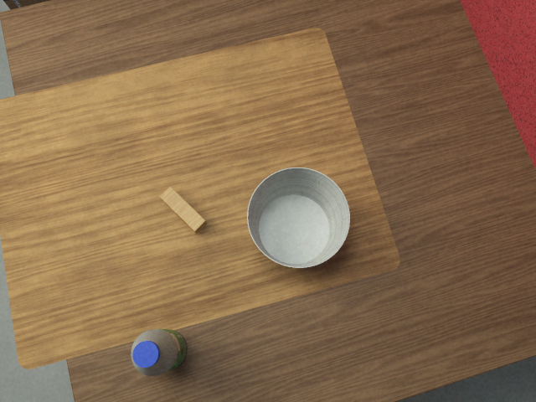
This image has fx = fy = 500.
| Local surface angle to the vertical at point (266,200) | 11 deg |
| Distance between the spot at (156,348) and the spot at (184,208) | 23.9 centimetres |
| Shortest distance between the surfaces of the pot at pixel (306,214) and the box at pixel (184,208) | 7.5 centimetres |
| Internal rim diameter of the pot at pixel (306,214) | 14.0 centimetres |
